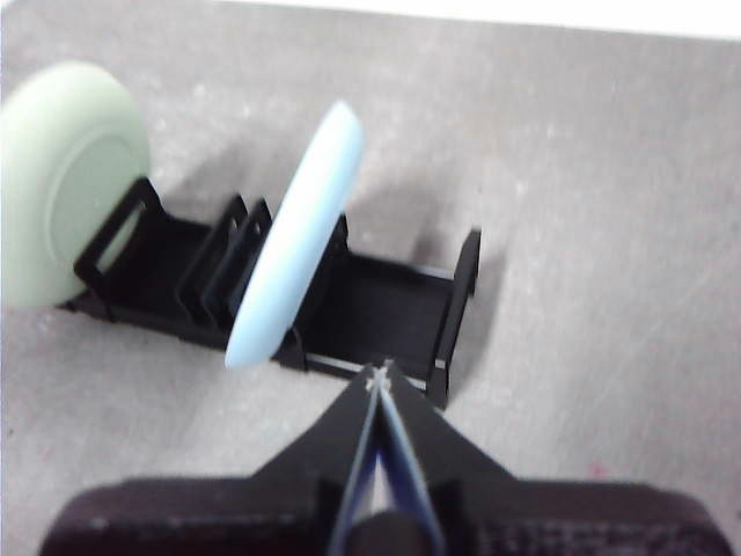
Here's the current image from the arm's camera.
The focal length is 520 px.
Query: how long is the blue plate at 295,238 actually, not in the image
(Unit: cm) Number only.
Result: 17.4
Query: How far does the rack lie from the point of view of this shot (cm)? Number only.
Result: 45.0
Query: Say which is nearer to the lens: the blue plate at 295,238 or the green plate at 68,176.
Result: blue plate
